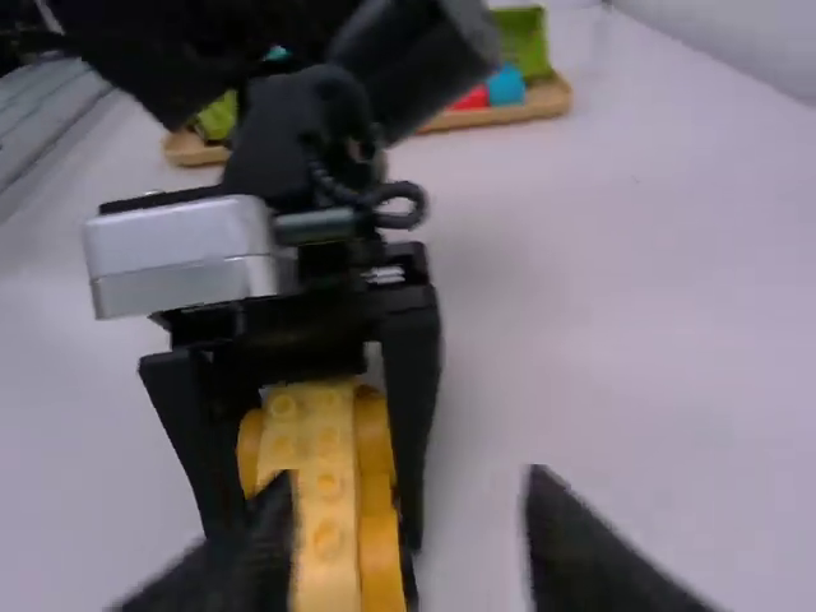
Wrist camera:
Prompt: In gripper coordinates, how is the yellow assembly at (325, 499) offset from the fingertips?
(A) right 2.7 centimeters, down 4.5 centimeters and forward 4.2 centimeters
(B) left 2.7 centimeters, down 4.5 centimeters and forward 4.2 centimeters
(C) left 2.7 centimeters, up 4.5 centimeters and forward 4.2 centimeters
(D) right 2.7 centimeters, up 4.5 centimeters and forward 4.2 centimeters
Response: B

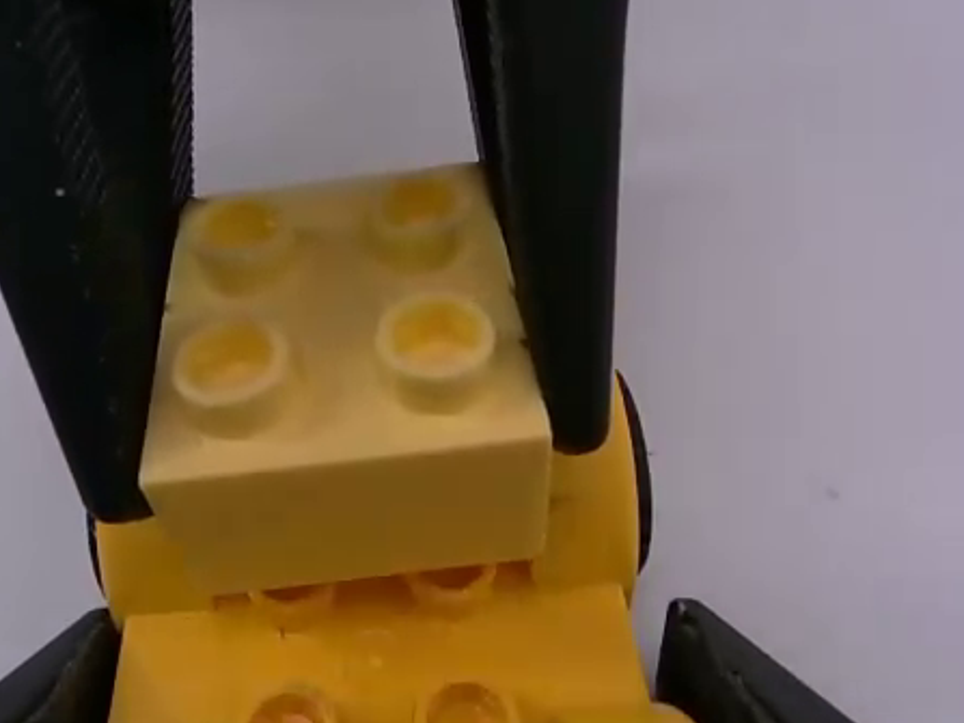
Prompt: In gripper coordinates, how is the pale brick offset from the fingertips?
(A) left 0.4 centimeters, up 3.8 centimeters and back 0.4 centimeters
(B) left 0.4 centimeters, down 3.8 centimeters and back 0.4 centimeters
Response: A

